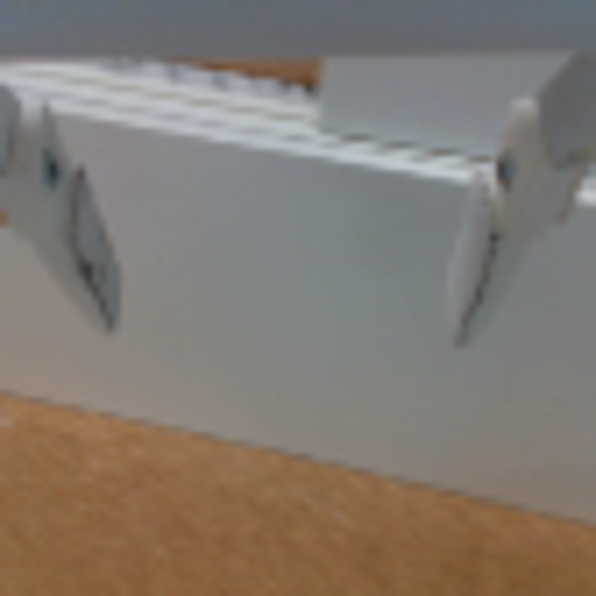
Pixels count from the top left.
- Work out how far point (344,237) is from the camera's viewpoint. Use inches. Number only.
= 16.3
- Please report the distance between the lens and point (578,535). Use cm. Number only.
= 49.1
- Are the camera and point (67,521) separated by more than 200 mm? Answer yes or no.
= yes
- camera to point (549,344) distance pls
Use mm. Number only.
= 434
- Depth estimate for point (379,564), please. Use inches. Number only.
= 18.4
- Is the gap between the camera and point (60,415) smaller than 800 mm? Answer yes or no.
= yes
